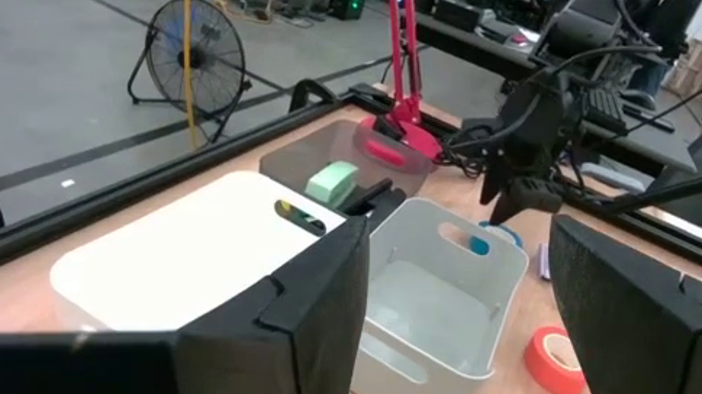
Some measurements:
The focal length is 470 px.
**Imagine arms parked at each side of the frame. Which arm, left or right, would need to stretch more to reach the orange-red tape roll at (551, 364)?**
Left

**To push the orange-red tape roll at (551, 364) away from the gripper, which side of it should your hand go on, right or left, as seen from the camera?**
Left

